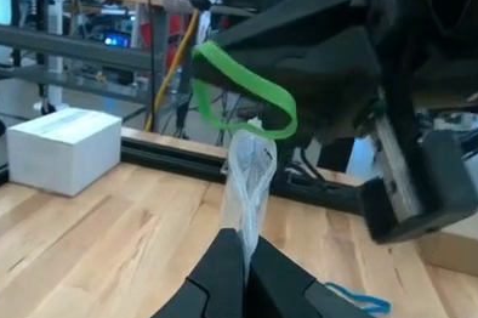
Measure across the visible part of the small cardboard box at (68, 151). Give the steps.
Physical size ≈ 17.3 cm
Edge pixels: (7, 151), (120, 151)
Size in the image = 120 - 7 = 113 px
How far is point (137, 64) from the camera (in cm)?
222.9
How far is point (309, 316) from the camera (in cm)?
6.1
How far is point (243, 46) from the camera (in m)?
0.182
